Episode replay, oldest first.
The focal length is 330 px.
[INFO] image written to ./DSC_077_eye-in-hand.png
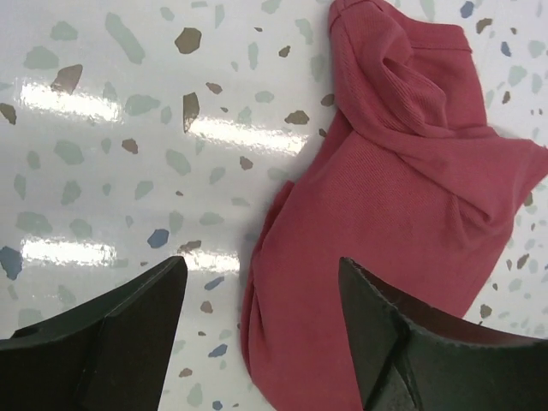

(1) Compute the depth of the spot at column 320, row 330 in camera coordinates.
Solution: ~263 millimeters
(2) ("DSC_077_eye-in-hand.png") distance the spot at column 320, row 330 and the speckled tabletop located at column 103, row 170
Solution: ~197 millimeters
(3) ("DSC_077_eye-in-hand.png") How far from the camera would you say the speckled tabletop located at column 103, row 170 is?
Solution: ~216 millimeters
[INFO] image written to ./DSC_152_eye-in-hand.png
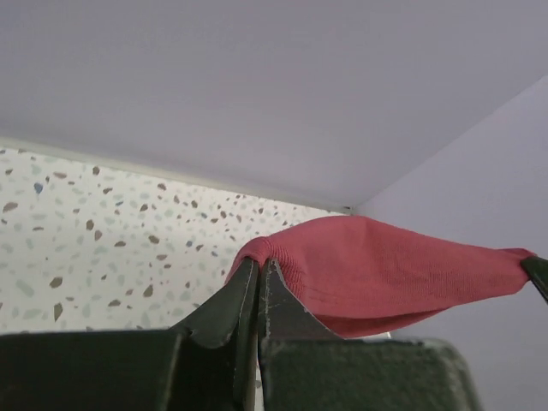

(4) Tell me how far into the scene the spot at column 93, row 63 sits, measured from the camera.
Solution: ~508 millimeters
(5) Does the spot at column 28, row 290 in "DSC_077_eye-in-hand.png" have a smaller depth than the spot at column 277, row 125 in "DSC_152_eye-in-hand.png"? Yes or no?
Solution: yes
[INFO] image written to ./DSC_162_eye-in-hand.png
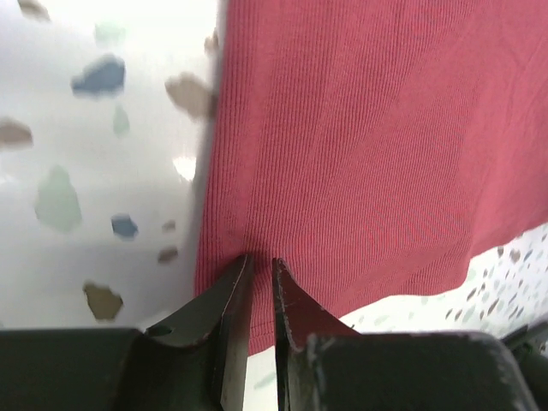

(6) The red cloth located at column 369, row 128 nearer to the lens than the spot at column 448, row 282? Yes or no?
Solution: yes
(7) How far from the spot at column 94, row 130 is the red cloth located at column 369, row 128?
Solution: ~119 millimeters
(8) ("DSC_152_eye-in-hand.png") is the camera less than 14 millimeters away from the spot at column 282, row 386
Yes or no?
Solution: no
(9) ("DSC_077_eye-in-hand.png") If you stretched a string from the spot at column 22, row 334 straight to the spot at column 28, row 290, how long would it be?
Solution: ~182 millimeters
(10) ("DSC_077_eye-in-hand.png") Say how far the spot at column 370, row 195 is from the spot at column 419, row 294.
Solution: ~130 millimeters
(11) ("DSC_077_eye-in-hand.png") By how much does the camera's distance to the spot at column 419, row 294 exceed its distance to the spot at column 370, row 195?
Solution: ~69 millimeters
